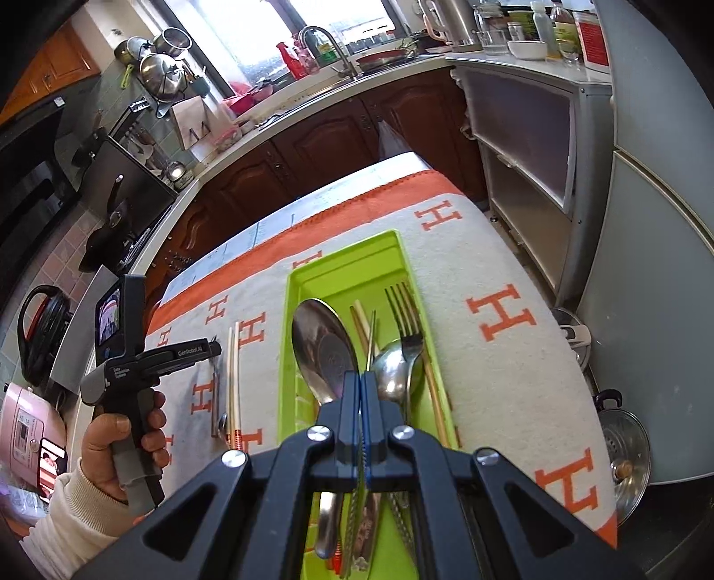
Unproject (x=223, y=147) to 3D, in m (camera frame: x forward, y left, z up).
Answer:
(1.078, 0.676, 0.803)

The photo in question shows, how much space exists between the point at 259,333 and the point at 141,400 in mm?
164

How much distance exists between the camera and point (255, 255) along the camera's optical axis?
43.3 cm

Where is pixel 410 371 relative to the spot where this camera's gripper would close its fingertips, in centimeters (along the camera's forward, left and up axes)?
(5.9, -3.6, -0.9)

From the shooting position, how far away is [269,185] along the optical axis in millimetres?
985

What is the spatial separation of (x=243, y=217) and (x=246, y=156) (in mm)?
288

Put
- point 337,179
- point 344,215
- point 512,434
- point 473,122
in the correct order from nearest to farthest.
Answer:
1. point 512,434
2. point 344,215
3. point 473,122
4. point 337,179

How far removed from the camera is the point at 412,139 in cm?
89.1

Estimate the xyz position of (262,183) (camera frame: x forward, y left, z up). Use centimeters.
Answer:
(97.3, 38.6, 50.3)

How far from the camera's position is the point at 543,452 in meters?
0.132

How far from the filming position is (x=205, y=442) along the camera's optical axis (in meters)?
0.254

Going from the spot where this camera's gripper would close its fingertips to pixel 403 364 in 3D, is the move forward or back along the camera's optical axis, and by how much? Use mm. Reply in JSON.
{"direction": "forward", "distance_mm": 68}

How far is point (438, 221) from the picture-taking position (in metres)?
0.295

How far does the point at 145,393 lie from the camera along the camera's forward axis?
0.189 metres

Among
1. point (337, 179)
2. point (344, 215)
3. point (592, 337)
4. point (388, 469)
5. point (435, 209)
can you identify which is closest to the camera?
point (388, 469)

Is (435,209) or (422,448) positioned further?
(435,209)

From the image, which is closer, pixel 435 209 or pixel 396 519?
pixel 396 519

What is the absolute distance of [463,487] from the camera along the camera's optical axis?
6.2cm

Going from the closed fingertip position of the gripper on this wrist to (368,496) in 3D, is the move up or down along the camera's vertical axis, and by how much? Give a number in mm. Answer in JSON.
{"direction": "down", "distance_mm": 94}

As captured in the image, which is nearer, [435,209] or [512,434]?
[512,434]

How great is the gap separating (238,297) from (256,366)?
0.467 feet

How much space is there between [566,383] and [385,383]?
0.138 m

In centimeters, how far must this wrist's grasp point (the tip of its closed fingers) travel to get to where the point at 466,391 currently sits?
9.7

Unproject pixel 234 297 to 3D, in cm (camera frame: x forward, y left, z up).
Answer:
(38.6, 18.7, 1.5)

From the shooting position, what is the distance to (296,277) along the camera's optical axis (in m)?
0.275

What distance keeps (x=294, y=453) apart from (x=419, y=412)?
0.451ft

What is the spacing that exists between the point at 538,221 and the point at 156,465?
3.264ft
